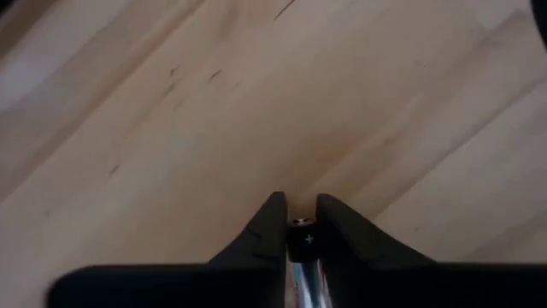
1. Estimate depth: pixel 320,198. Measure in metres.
0.099 metres
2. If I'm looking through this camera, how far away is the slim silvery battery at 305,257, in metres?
0.091 metres
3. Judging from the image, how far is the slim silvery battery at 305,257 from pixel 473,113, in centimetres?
7.5 centimetres
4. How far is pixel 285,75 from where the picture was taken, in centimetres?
10.2 centimetres
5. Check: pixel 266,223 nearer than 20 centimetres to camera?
yes
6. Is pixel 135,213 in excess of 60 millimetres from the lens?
yes
